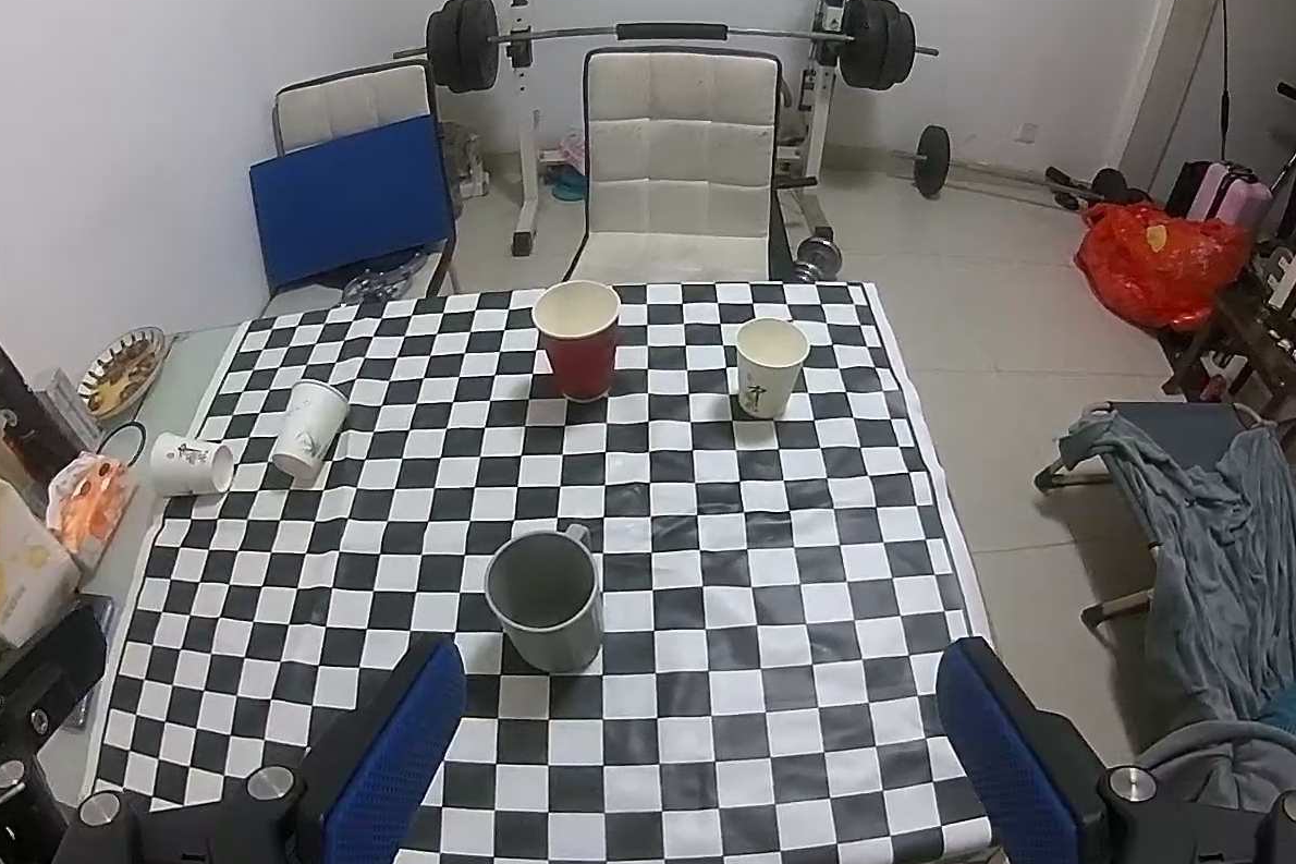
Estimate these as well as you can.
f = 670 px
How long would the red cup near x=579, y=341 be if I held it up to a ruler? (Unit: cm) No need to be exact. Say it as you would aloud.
thirteen centimetres
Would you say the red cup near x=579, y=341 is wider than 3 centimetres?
yes
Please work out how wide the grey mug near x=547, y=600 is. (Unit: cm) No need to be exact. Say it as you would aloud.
nine centimetres
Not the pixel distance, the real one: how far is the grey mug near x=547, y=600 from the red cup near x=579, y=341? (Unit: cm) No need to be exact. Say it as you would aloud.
twenty-six centimetres
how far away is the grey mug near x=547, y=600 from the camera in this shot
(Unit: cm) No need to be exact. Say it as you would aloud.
fifty-four centimetres
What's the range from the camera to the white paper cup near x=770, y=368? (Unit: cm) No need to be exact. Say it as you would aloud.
sixty-seven centimetres
